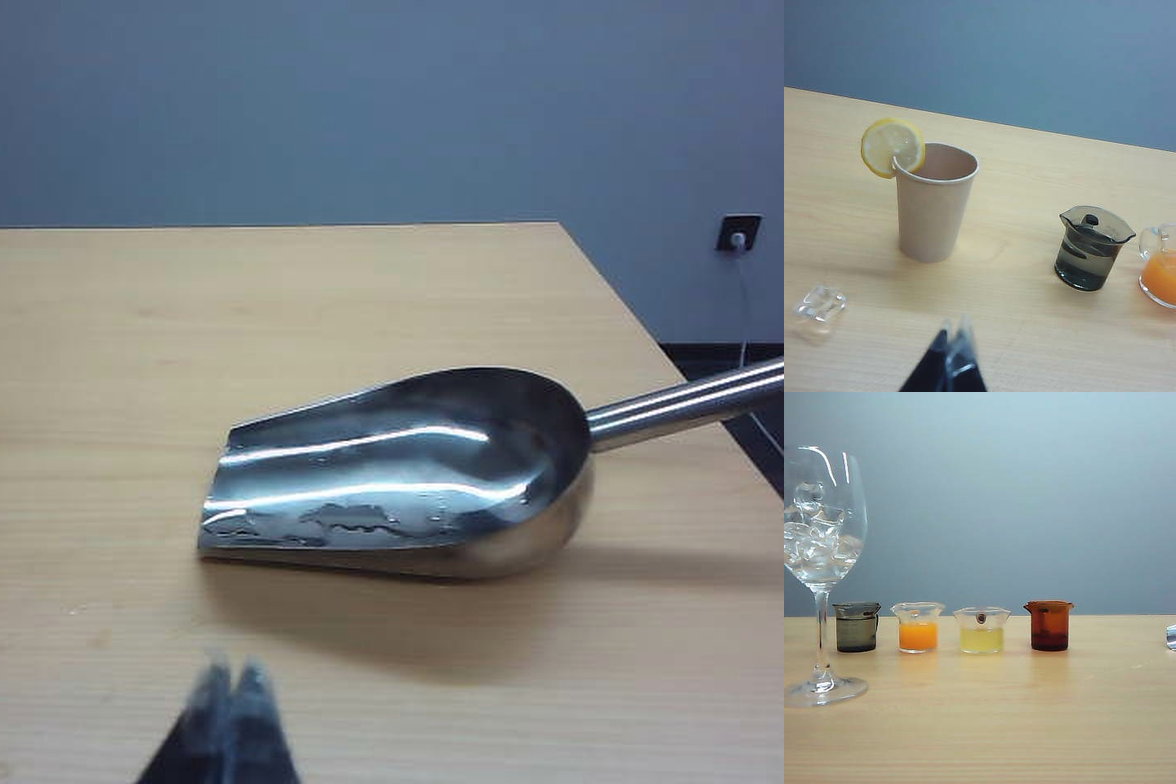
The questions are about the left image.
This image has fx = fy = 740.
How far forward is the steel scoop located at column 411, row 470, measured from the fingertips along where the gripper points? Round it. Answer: Estimated 21 cm.
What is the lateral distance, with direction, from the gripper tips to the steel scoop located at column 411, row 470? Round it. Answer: 5 cm to the right, more or less.
